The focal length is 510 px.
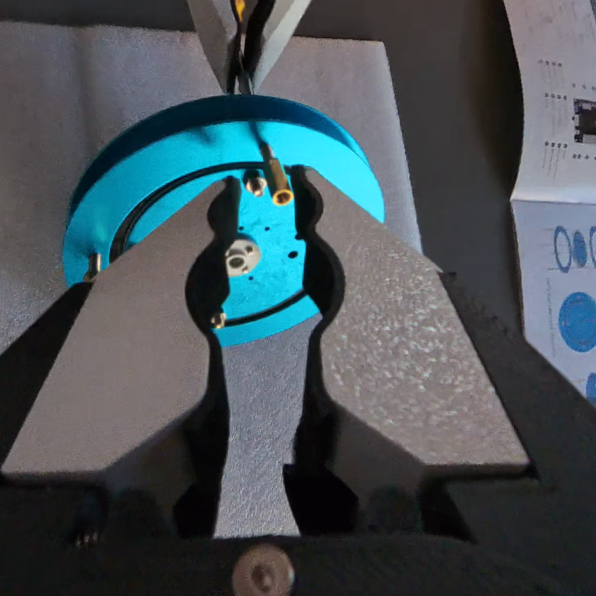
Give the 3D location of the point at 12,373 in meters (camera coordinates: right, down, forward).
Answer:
(-0.043, 0.011, 0.077)

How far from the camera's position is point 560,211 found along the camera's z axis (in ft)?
1.162

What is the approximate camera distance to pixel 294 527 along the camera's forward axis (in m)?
0.265

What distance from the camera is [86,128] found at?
0.217 metres

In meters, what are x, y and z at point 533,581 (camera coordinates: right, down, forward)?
(0.023, 0.027, 0.056)

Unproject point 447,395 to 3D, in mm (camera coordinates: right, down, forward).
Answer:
(21, 13, 77)

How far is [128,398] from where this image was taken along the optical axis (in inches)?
2.94

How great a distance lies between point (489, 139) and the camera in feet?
1.084

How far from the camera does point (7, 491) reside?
0.064 meters

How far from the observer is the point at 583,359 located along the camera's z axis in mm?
360

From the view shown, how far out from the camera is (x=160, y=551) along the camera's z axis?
0.184ft

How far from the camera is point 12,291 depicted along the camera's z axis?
0.206 metres

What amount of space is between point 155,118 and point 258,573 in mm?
134
